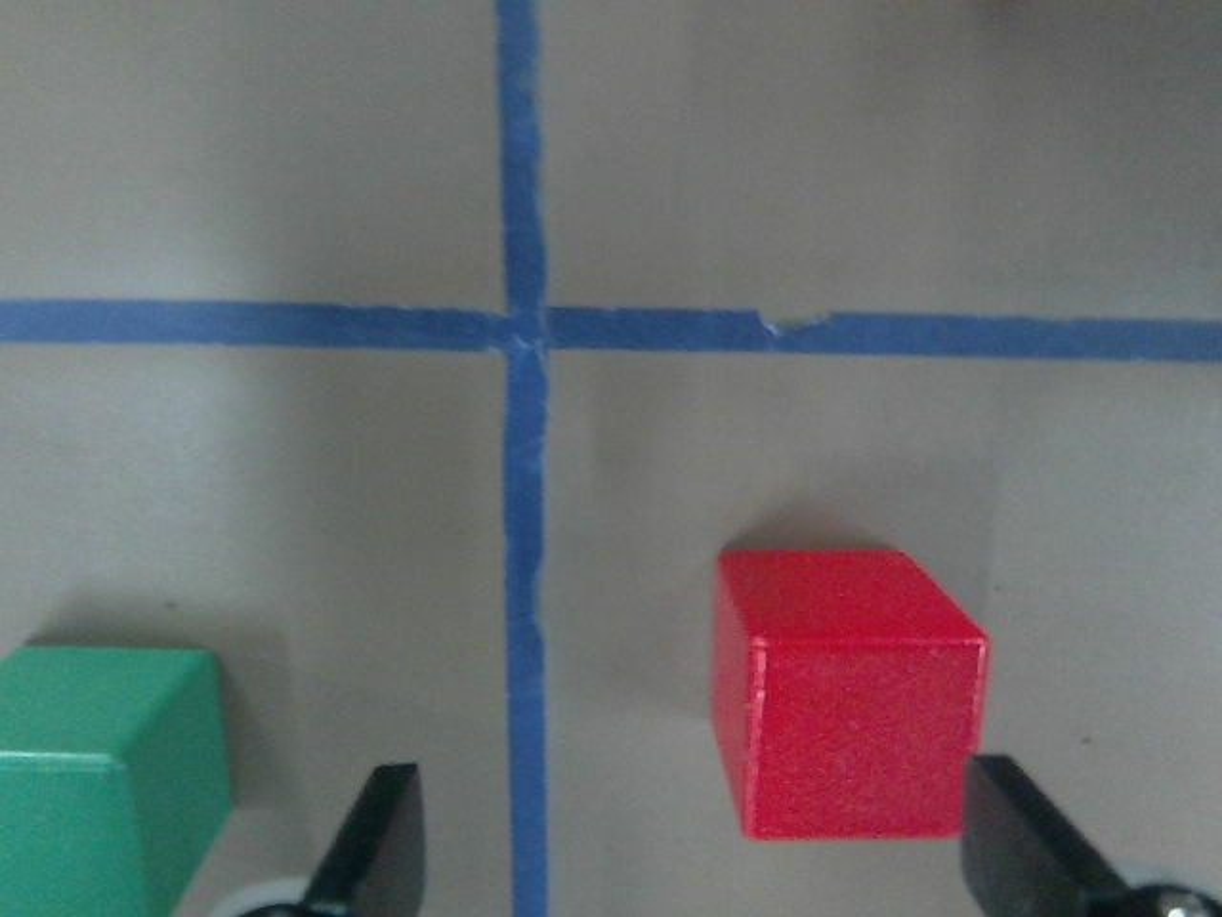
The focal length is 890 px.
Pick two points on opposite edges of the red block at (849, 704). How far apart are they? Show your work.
Physical size ≈ 6.5 cm
Opposite edges: (849, 551), (849, 837)
Apparent size = 837 − 551 = 286 px
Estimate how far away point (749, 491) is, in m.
0.216
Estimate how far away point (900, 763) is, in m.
0.184
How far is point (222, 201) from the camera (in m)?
0.193
